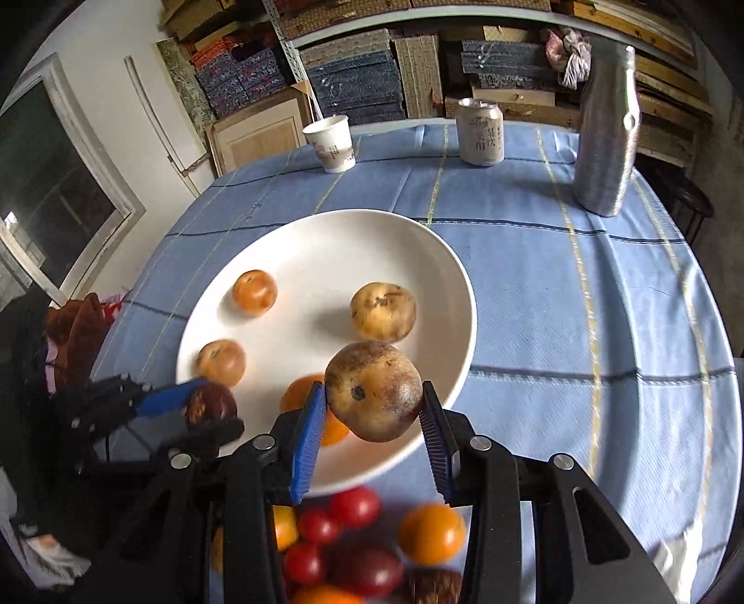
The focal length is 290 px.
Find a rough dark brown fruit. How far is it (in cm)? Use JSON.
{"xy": [373, 384], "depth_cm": 10.7}
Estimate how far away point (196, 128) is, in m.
1.08
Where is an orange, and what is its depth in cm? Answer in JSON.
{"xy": [432, 531], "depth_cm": 11.4}
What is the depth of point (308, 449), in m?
0.08
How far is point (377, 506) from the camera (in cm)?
14.2
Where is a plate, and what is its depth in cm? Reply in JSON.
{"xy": [319, 259], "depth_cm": 28.1}
